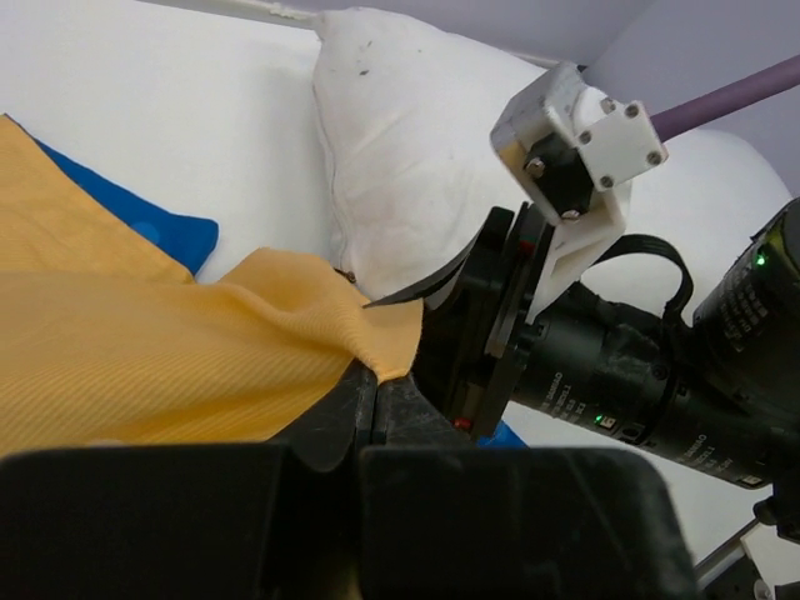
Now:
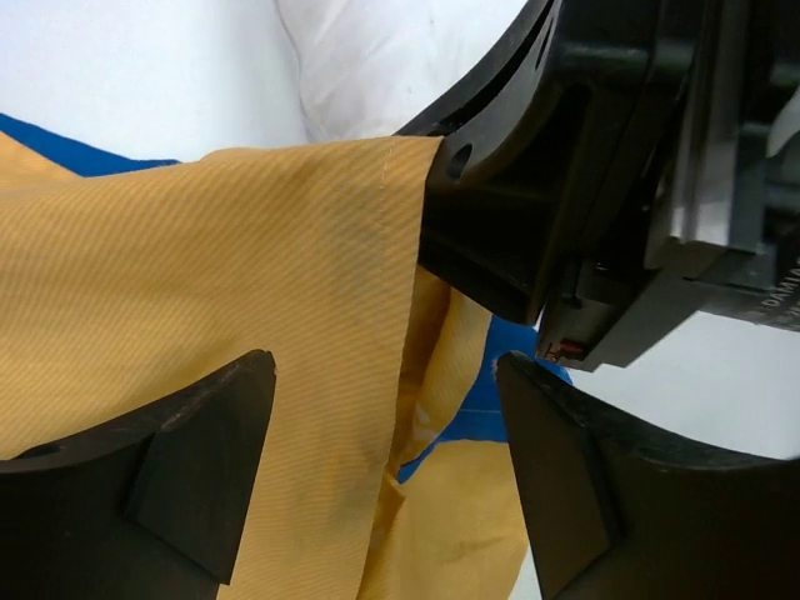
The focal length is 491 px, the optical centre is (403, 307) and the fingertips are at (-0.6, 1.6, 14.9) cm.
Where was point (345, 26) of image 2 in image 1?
[382, 147]
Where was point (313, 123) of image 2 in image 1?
[341, 211]
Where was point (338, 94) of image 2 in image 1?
[369, 196]
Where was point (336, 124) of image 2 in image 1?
[365, 217]
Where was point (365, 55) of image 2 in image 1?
[396, 172]
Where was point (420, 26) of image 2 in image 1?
[443, 160]
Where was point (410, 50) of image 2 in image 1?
[433, 176]
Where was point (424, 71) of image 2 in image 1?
[443, 192]
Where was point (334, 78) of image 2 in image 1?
[367, 183]
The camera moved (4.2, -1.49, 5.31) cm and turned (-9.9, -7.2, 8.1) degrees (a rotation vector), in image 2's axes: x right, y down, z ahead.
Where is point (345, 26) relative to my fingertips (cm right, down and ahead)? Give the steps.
Same point in image 1: (382, 147)
Lens distortion: small
With the camera's turn undone = (382, 147) rotated by (9.9, 7.2, -8.1) degrees = (414, 47)
Parallax in x = 414 − 345 = 69 px
Pixels from centre = 414 − 403 = 11 px
Depth = (focal length × move right − pixels from centre × move ahead) / parallax = (491 × 4.2 − 11 × 5.31) / 69 = (2062.2 − 58.41) / 69 = 2003.79 / 69 = 29.0 cm
Right of the camera = (x − centre x) × depth / focal length = (345 − 403) × 29.0 / 491 = -3.4 cm
Down from the camera = (y − centre y) × depth / focal length = (26 − 307) × 29.0 / 491 = -16.6 cm
Offset = (right, down, depth) − fingertips = (-3.4, -16.6, 29.0) − (-0.6, 1.6, 14.9) = (-2.8, -18.2, 14.1) cm
Between the fingers? no
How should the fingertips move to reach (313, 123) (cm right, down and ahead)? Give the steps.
Same point in image 1: (341, 211)
Lens distortion: small
With the camera's turn undone = (341, 211) rotated by (9.9, 7.2, -8.1) degrees = (382, 126)
Parallax in x = 382 − 313 = 69 px
Pixels from centre = 382 − 403 = -21 px
Depth = (focal length × move right − pixels from centre × move ahead) / parallax = (491 × 4.2 − (-21) × 5.31) / 69 = (2062.2 − (-111.51)) / 69 = 2173.71 / 69 = 31.5 cm
Right of the camera = (x − centre x) × depth / focal length = (313 − 403) × 31.5 / 491 = -5.8 cm
Down from the camera = (y − centre y) × depth / focal length = (123 − 307) × 31.5 / 491 = -11.8 cm
Offset = (right, down, depth) − fingertips = (-5.8, -11.8, 31.5) − (-0.6, 1.6, 14.9) = (-5.2, -13.4, 16.6) cm
Between the fingers? no
